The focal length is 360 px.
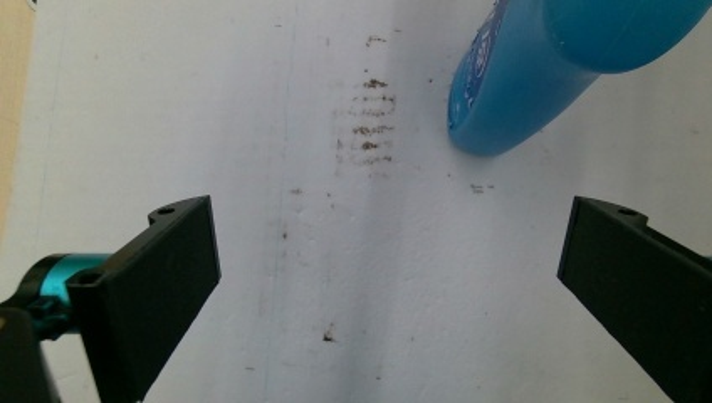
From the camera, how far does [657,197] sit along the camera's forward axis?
24.2 centimetres

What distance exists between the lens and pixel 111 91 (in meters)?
0.27

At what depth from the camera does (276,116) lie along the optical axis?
0.853 ft

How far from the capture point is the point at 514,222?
0.25 metres

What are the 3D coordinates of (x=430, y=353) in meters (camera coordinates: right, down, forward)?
(0.051, 0.102, 0.241)

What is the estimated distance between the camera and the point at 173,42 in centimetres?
26.9

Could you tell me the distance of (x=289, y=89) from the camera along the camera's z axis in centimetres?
26.1

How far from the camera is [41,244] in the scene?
0.853 feet

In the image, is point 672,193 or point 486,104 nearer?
point 486,104

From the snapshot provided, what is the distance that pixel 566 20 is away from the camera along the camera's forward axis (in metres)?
0.11

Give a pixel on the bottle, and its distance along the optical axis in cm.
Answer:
(536, 76), 13.6 cm

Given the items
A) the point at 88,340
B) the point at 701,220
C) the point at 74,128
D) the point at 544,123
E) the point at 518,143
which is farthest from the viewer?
the point at 74,128

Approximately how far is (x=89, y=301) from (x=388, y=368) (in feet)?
0.71

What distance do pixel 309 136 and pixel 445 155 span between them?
0.10 meters

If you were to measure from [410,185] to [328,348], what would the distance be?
0.406 feet

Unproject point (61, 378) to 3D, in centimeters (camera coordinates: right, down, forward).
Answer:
(-20.5, 12.5, 25.3)

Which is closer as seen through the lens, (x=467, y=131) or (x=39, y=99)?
(x=467, y=131)

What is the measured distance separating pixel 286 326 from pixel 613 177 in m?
0.24
